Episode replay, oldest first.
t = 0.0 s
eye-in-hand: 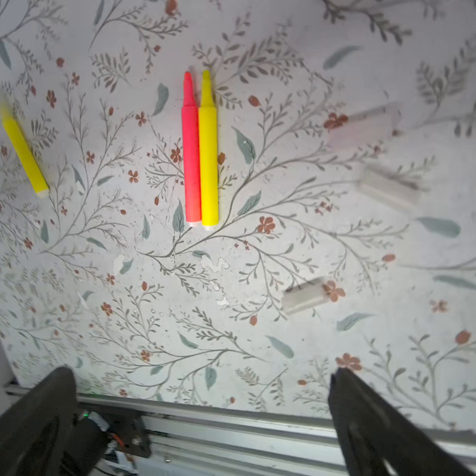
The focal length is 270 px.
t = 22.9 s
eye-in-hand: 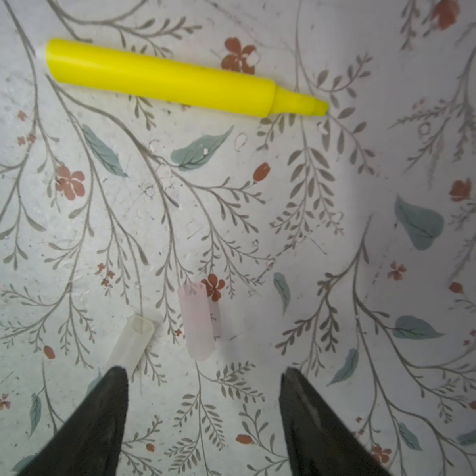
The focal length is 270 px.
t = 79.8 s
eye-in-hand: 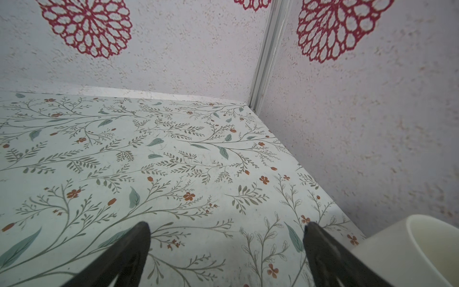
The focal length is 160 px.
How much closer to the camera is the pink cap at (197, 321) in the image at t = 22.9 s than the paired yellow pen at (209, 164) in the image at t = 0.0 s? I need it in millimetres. 83 millimeters
